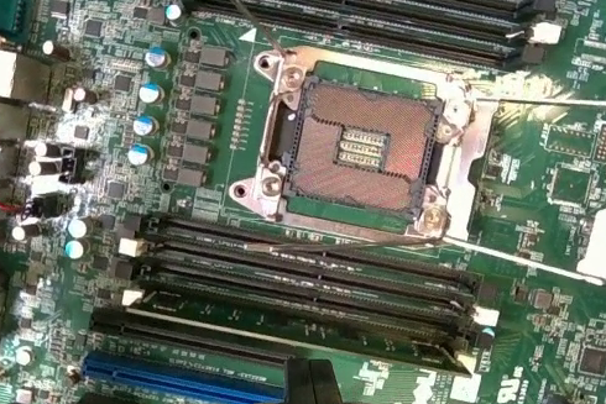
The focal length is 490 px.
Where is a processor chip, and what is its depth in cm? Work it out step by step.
Location: (365, 141)
Opposite edges: (297, 136), (429, 160)
Size in the image = √((429 - 297)² + (160 - 136)²) = 134 px
True size ≈ 5.7 cm
Depth = focal length · true size / size in the image = 490 · 5.7 / 134 = 20.8 cm
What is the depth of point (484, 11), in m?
0.20
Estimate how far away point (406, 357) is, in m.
0.20
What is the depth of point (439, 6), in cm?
20.2
